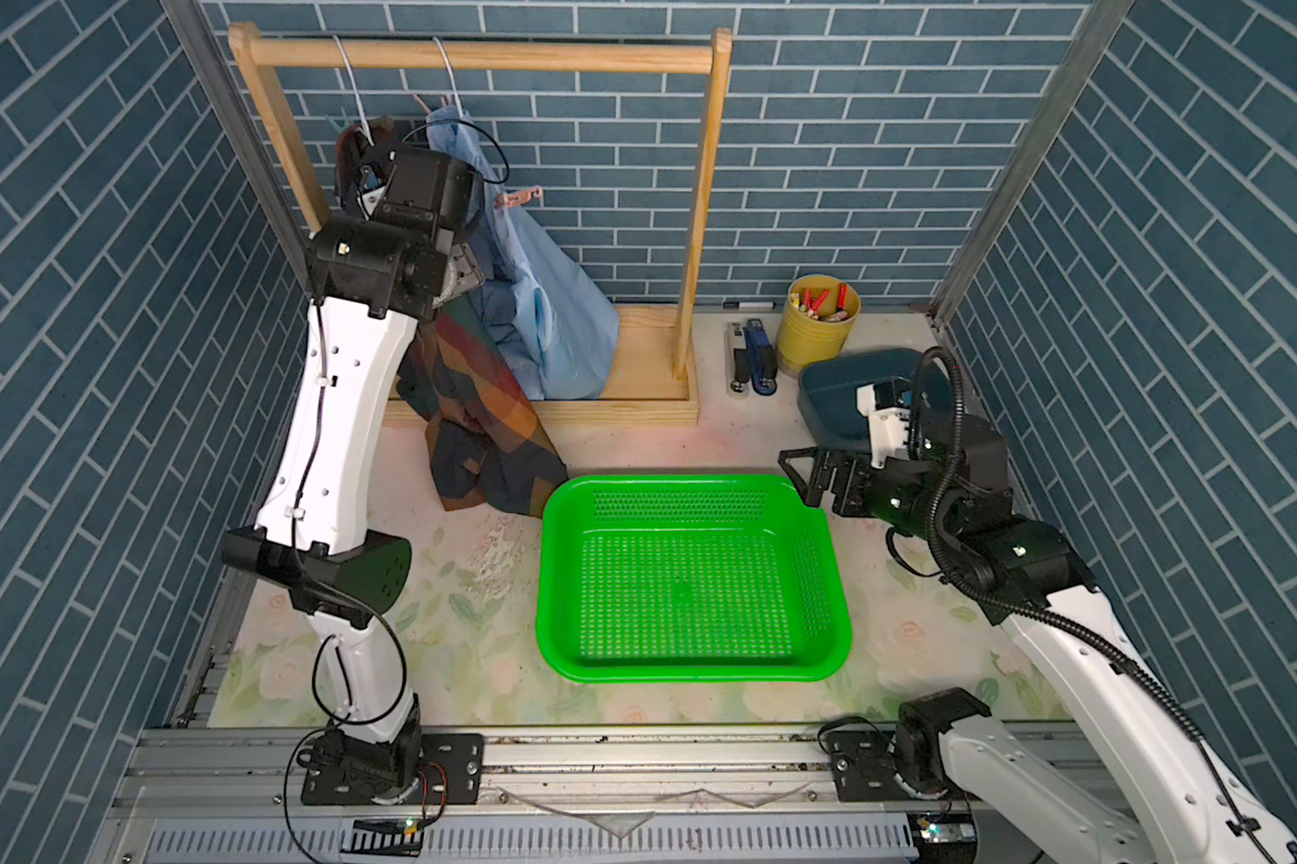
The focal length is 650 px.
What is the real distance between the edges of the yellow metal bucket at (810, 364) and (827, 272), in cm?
16.2
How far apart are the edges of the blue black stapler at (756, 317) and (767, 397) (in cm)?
14.9
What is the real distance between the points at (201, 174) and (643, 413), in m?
0.726
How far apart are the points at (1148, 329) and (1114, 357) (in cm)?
6.3
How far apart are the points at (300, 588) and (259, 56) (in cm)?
56.8
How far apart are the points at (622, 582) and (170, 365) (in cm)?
65.9
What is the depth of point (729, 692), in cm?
81.3
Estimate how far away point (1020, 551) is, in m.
0.517
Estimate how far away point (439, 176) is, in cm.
52.8
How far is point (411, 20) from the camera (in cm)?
86.6
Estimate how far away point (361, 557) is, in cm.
46.9
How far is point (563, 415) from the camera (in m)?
1.034
